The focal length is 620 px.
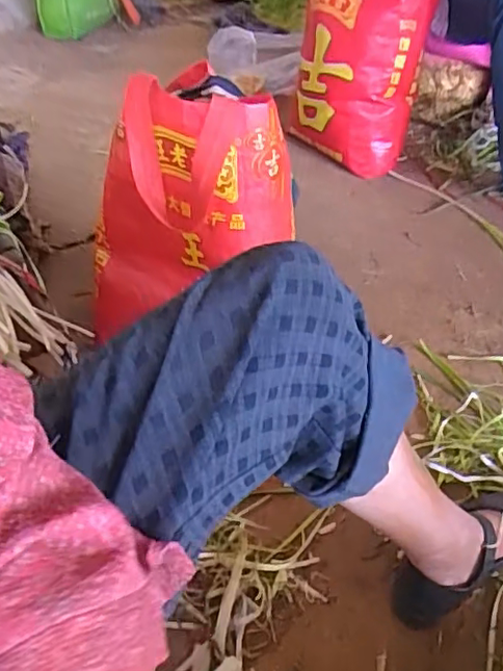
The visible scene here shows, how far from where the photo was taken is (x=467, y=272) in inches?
42.10

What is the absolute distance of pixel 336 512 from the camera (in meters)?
0.706

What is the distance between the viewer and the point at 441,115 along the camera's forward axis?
1.517 m

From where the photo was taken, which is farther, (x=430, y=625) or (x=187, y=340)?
(x=430, y=625)

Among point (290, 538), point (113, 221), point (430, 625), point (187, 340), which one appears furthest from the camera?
point (113, 221)

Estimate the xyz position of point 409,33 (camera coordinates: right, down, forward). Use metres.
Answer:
(0.292, -0.543, 1.152)

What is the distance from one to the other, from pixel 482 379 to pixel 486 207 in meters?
0.504

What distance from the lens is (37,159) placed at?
1450mm

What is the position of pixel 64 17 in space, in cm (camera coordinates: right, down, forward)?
(-51.3, -88.8, 191.5)

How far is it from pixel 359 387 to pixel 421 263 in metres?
0.721

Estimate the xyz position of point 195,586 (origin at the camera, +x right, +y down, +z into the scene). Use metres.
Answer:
(-0.057, 0.264, 0.640)

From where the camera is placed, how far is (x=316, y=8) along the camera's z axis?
120.7 centimetres

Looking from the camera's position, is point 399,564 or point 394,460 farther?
point 399,564

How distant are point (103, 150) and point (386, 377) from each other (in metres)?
1.080

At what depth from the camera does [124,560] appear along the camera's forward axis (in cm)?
28.1

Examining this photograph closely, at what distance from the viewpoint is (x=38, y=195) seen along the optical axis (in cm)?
146.9

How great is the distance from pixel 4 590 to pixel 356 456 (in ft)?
0.893

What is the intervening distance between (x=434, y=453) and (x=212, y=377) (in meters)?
0.490

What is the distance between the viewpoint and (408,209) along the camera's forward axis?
122.9 cm

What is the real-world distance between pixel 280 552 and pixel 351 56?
96.8 centimetres

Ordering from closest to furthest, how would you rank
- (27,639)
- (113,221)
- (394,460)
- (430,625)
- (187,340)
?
1. (27,639)
2. (187,340)
3. (394,460)
4. (430,625)
5. (113,221)

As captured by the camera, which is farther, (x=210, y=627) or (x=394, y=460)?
(x=210, y=627)

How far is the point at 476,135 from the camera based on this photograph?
4.649 ft
